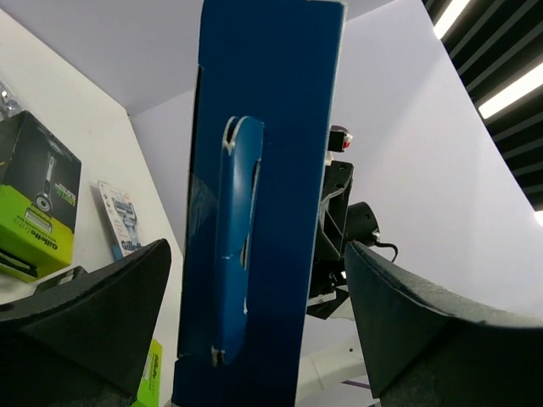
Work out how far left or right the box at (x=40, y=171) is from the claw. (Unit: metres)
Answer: left by 0.262 m
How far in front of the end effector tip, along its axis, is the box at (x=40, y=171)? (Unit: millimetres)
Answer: 187 mm
